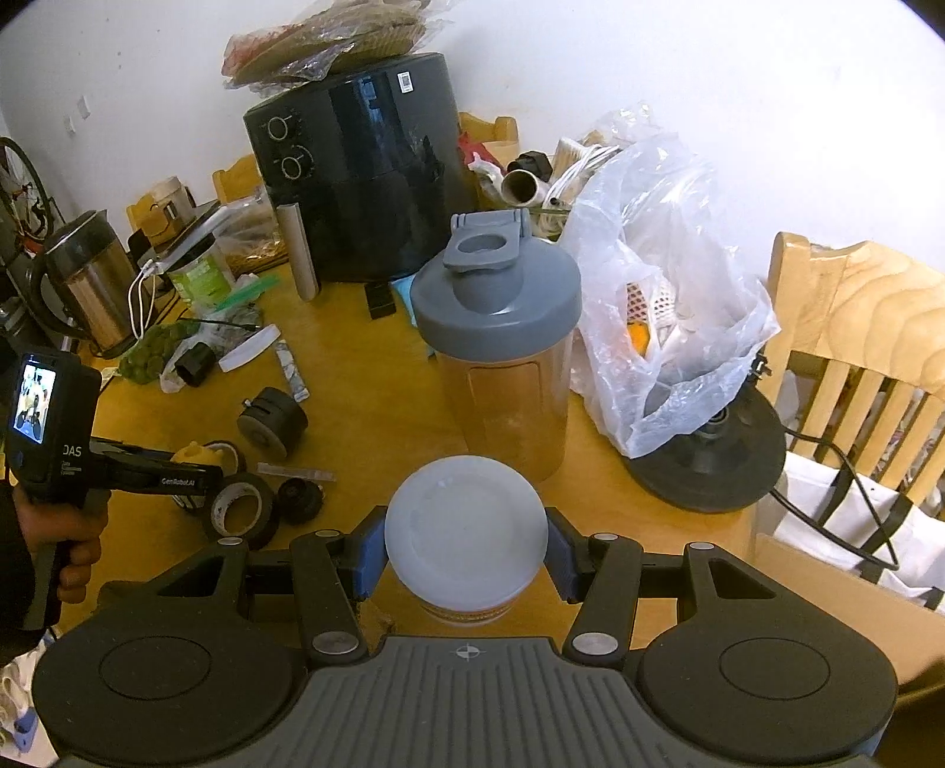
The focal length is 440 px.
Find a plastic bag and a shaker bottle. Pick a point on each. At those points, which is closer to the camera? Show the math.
Plastic bag: at (638, 225), depth ≈ 34.7 cm
Shaker bottle: at (497, 305), depth ≈ 19.7 cm
Compare the depths: 19.7 < 34.7
Closer to the camera: shaker bottle
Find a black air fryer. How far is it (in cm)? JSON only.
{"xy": [359, 161], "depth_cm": 44.5}
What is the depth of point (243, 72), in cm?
33.2
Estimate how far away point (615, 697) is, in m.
0.05
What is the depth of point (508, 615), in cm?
27.2
